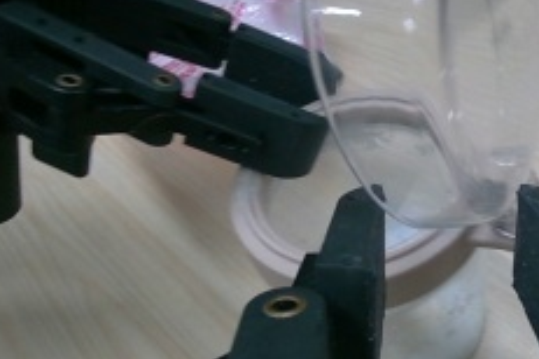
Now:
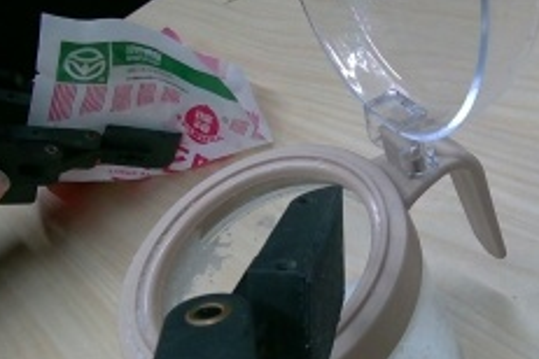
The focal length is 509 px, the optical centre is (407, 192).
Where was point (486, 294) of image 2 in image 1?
out of view
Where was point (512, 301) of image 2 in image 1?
out of view
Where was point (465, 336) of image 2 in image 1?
hidden
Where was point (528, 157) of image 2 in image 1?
out of view
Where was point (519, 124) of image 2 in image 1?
out of view
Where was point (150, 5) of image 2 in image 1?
out of view
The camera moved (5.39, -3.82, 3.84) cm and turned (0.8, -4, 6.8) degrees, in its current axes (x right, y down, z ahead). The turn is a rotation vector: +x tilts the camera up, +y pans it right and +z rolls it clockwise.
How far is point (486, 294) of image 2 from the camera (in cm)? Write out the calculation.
Same point in image 1: out of view, so can't triangulate
Depth: about 21.0 cm
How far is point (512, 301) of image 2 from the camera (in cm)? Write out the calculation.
Same point in image 1: out of view, so can't triangulate
Depth: about 20.5 cm
